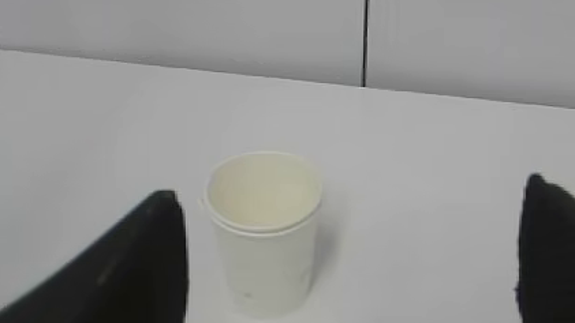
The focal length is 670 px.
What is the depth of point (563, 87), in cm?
67.9
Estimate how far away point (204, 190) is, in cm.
40.8
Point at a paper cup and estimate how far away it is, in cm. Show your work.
Position in the image: (261, 199)
Edge pixels: (251, 153), (296, 307)
Size in the image = √((296 - 251)² + (307 - 153)²) = 160 px
True size ≈ 10.5 cm
Depth = focal length × true size / size in the image = 670 × 10.5 / 160 = 44.0 cm
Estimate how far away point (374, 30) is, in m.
0.67
